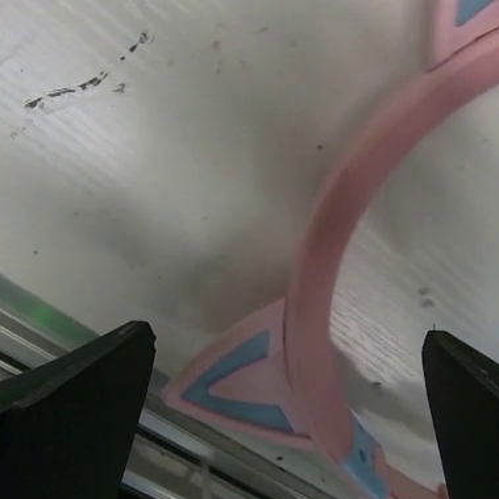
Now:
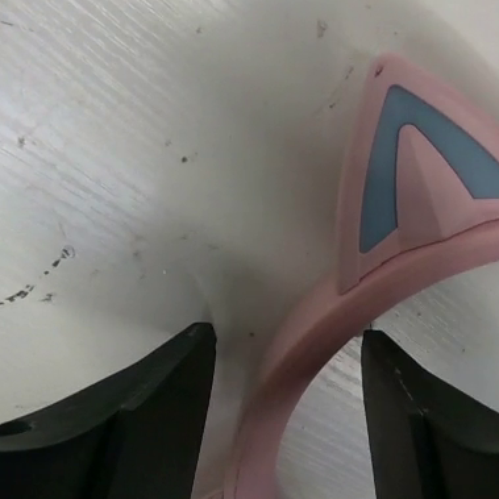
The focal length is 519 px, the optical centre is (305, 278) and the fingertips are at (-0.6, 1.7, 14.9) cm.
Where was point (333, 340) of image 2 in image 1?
[414, 129]
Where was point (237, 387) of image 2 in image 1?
[297, 209]
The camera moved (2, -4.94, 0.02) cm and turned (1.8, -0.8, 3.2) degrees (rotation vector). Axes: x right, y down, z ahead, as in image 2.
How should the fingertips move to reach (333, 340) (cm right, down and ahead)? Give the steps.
Same point in image 1: (414, 129)
Lens distortion: small
Without the rotation = (414, 129) rotated by (-1.8, 0.8, -3.2) degrees = (413, 140)
Parallax in y = 140 − 340 = -200 px
Pixels from centre = 140 − 278 = -138 px
Depth = (focal length × move down − pixels from centre × move ahead) / parallax = (519 × (-4.94) − (-138) × 0.02) / (-200) = (-2563.86 − (-2.76)) / (-200) = -2561.1 / (-200) = 12.8 cm
Right of the camera = (x − centre x) × depth / focal length = (333 − 305) × 12.8 / 519 = 0.7 cm
Down from the camera = (y − centre y) × depth / focal length = (340 − 278) × 12.8 / 519 = 1.5 cm
Offset = (right, down, depth) − fingertips = (0.7, 1.5, 12.8) − (-0.6, 1.7, 14.9) = (1.3, -0.2, -2.1) cm
If I closed now, would that point be between the fingertips? maybe
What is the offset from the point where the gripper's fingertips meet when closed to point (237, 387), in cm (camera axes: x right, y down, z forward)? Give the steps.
Same point in image 1: (297, 209)
Lens distortion: small
Without the rotation = (297, 209) rotated by (-1.8, 0.8, -3.2) degrees = (301, 226)
Parallax in y = 226 − 387 = -161 px
Pixels from centre = 226 − 278 = -52 px
Depth = (focal length × move down − pixels from centre × move ahead) / parallax = (519 × (-4.94) − (-52) × 0.02) / (-161) = (-2563.86 − (-1.04)) / (-161) = -2562.82 / (-161) = 15.9 cm
Right of the camera = (x − centre x) × depth / focal length = (237 − 305) × 15.9 / 519 = -2.1 cm
Down from the camera = (y − centre y) × depth / focal length = (387 − 278) × 15.9 / 519 = 3.3 cm
Offset = (right, down, depth) − fingertips = (-2.1, 3.3, 15.9) − (-0.6, 1.7, 14.9) = (-1.5, 1.6, 1.0) cm
If I closed now, would that point be between the fingertips? no
